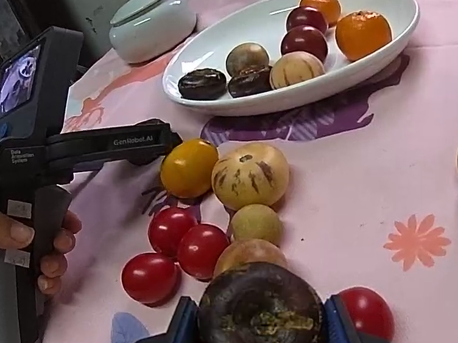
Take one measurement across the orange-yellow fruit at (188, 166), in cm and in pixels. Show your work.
Real span: about 4.2 cm
Opposite edges: (180, 199), (195, 138)
Span in pixels = sqrt((195 - 180)^2 + (199 - 138)^2) = 63 px
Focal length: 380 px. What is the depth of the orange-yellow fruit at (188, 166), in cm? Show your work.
Depth = focal length * real span / span in pixels = 380 * 4.2 / 63 = 25.3 cm
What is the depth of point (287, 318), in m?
0.104
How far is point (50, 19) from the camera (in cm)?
119.9
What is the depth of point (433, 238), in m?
0.172
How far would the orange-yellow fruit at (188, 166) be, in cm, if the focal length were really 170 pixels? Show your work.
Depth = focal length * real span / span in pixels = 170 * 4.2 / 63 = 11.3 cm
